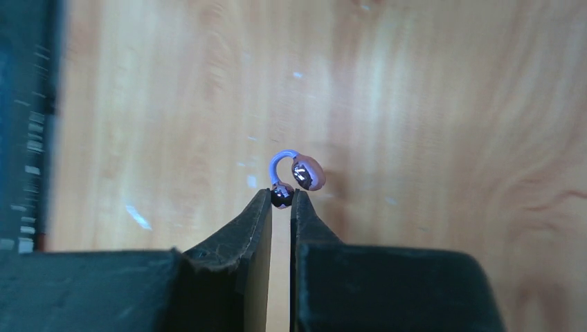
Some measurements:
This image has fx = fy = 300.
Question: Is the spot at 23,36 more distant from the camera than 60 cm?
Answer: No.

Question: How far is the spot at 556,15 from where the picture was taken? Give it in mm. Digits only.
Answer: 126

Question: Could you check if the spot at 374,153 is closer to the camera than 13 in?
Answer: Yes.

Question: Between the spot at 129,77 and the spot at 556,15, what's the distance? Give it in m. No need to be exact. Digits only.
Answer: 0.26

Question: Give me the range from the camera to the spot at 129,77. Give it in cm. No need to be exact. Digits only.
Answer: 23

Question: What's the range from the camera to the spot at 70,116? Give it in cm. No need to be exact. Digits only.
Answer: 26

